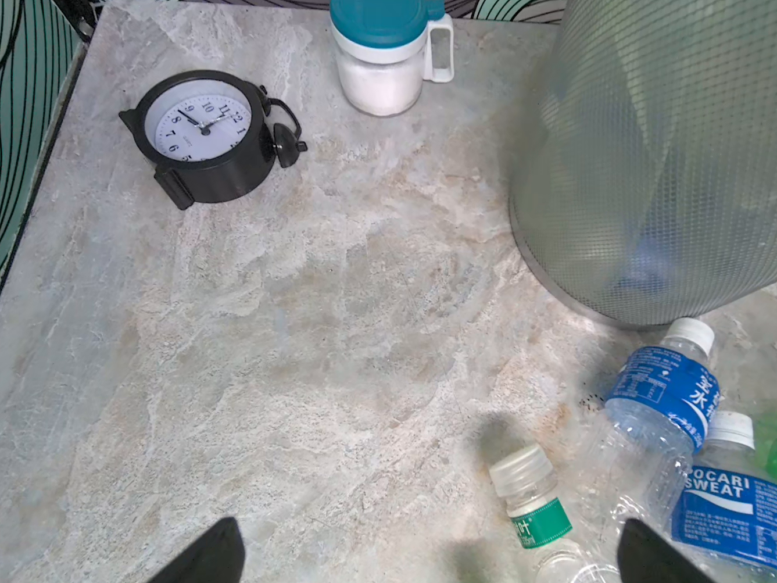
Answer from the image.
Q: quick check: gripper to the left of the black alarm clock? Answer yes or no.
A: No.
Q: If the robot picked up the black alarm clock, which horizontal direction would it need to carry it to reach the white jar?
A: right
